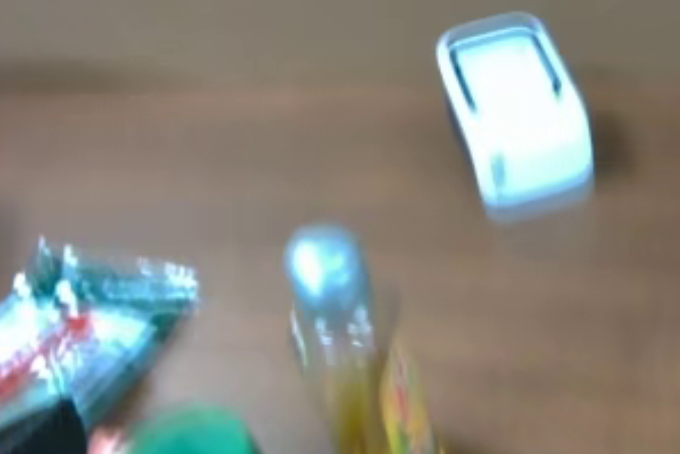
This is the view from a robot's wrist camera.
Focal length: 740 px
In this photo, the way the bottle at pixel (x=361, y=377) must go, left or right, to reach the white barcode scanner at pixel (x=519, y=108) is right.
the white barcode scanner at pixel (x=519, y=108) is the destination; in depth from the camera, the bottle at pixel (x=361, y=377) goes farther
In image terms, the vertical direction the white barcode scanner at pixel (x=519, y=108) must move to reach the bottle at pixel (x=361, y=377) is down.
